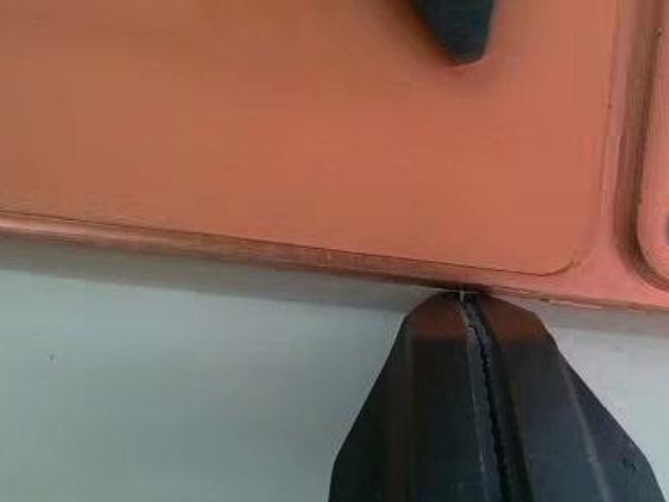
Measured in 3D, the distance from the point at (238, 328) to the point at (101, 173) is 0.028 m.
In the real scene, the point at (500, 319) and the point at (661, 173) are separated by 0.038 m, point to point.
The point at (238, 328) is at a depth of 0.096 m.
Between the point at (454, 436) and the point at (223, 209), the distance is 0.040 m.
The point at (374, 36) is at a depth of 0.088 m.
The camera is separated from the point at (223, 209) by 0.085 m.
From where the picture was taken, the point at (101, 173) is about 0.083 m away.
The estimated depth of the point at (500, 319) from the camera is 0.077 m.
